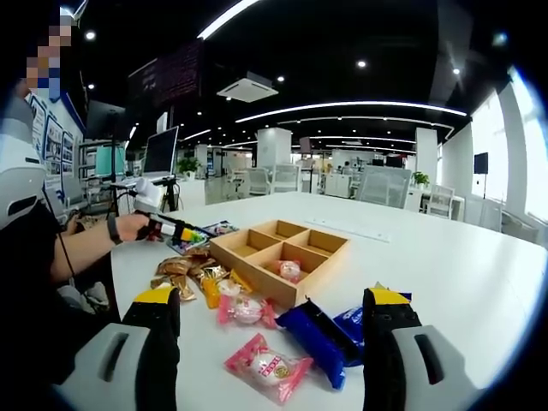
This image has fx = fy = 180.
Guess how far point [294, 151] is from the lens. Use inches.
233.6 in.
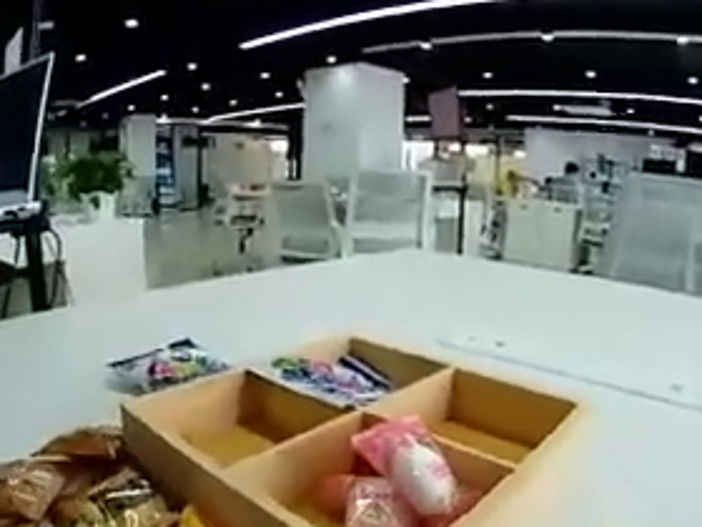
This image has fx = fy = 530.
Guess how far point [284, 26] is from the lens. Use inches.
188.1 in.
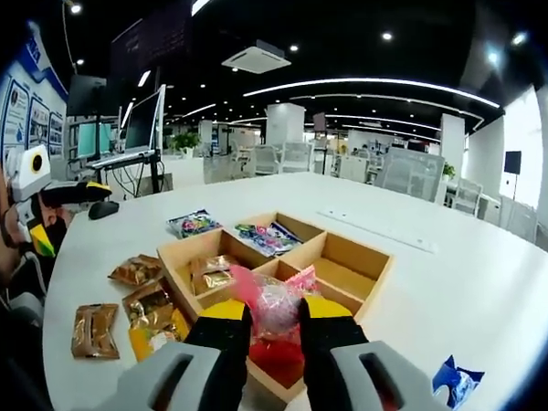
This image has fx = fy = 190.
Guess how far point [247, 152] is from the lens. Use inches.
172.8 in.
